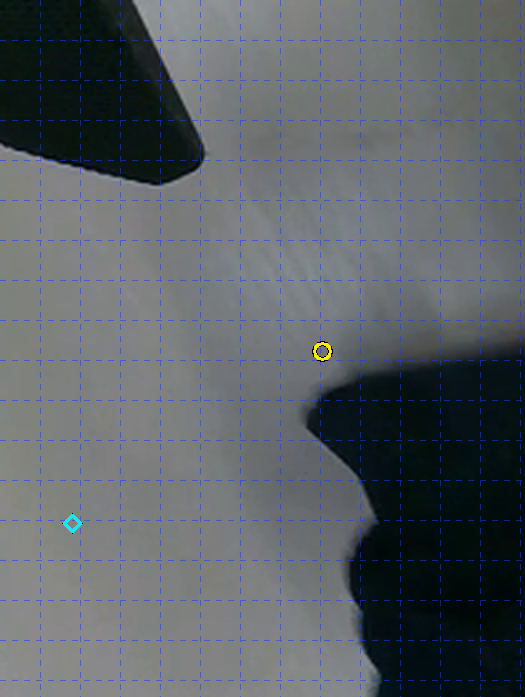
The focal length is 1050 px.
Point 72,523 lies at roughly 26.9 centimetres from the camera.
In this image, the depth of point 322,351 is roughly 22.2 centimetres.
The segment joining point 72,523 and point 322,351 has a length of 8.9 centimetres.
